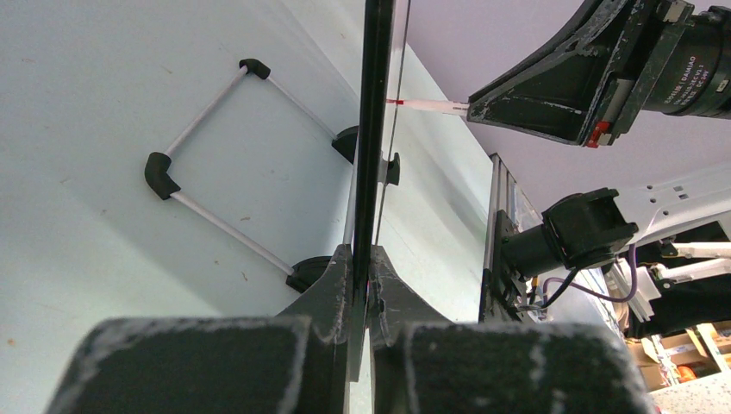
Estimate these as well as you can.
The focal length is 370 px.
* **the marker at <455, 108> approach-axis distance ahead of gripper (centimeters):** 16.5
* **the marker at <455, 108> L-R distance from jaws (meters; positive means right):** 0.071
